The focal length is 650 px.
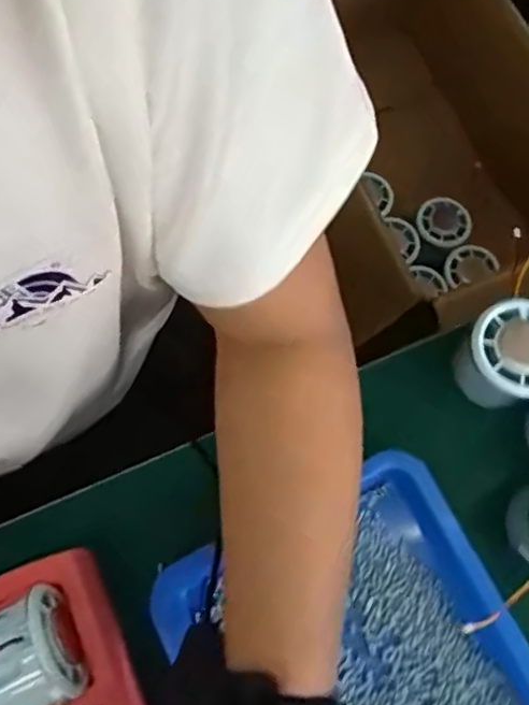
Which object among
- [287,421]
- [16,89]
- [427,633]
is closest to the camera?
[16,89]

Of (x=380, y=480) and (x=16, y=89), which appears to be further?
(x=380, y=480)

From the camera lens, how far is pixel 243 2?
0.17 meters

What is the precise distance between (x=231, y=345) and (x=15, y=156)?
174 mm

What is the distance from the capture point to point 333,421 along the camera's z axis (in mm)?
309

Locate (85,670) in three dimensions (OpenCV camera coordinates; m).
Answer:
(-0.091, 0.161, 0.340)

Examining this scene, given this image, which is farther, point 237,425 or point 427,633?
point 427,633

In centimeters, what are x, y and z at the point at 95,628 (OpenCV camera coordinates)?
(-8.8, 14.4, 34.9)

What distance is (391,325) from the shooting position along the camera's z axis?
555 mm

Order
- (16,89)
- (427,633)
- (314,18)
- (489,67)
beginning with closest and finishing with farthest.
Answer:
(16,89) < (314,18) < (427,633) < (489,67)

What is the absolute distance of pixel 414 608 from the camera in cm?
37.8

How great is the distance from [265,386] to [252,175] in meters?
0.13

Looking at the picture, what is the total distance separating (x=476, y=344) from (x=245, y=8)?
0.25 meters

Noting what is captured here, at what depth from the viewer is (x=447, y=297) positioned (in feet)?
1.74

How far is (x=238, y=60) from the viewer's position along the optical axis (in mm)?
180

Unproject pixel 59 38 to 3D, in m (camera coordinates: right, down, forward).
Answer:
(-0.044, -0.068, 0.139)

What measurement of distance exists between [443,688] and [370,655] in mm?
44

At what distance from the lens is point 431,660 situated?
0.37m

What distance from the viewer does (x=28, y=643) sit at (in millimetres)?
317

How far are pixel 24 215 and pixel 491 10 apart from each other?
0.60 metres

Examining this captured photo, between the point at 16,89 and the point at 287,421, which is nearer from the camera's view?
the point at 16,89

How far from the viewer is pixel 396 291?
0.55 m

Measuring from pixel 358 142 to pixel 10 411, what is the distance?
0.19 m
